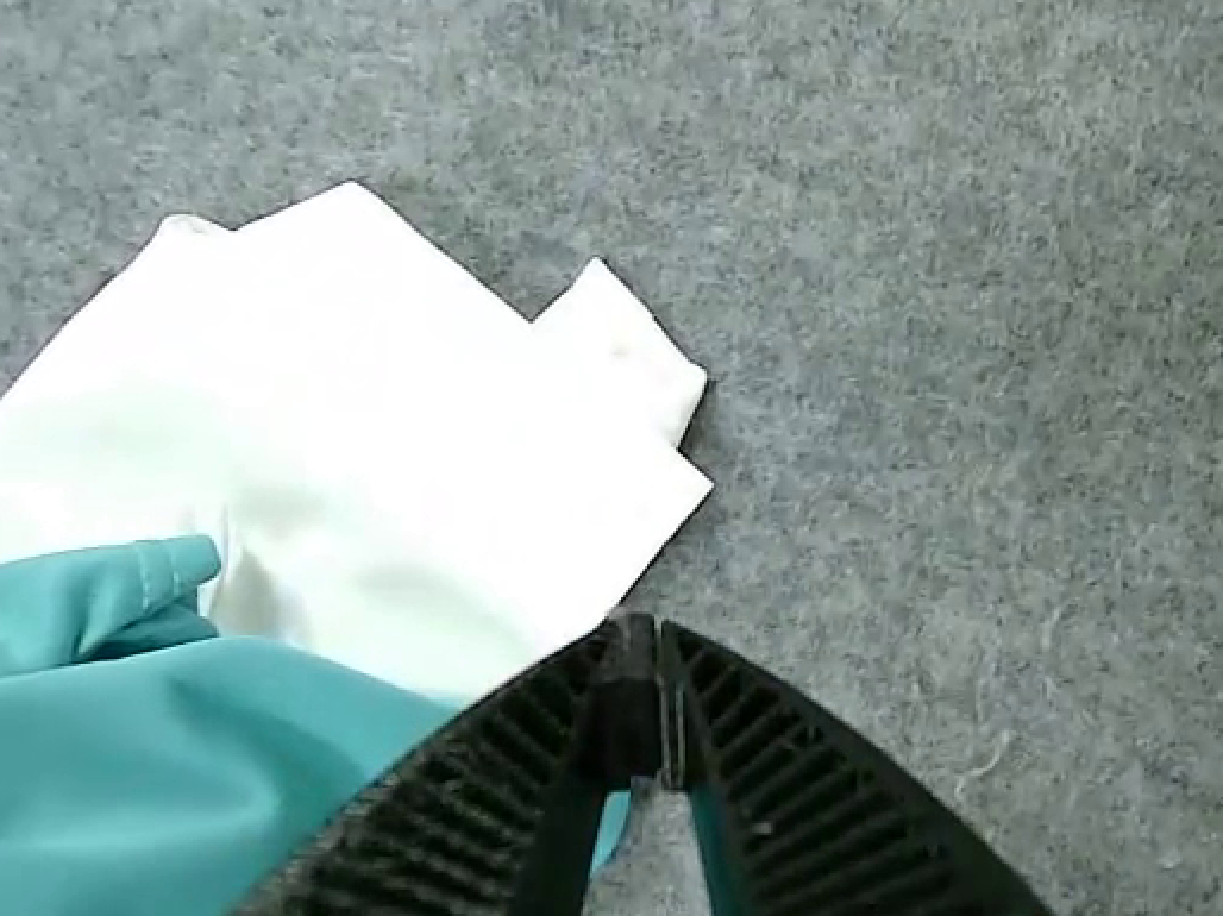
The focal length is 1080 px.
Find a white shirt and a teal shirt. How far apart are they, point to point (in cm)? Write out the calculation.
White shirt: pixel (372, 460), depth ≈ 23.3 cm
Teal shirt: pixel (108, 781), depth ≈ 17.2 cm
Offset across the image ≈ 5.7 cm
Depth offset = 23.3 - 17.2 = 6.1 cm
Total distance = √(offset across the image² + depth offset²) = √(5.7² + 6.1²) = 8.3 cm
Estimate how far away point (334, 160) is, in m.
0.246
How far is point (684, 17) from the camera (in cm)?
24.5
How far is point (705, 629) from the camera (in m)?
0.247
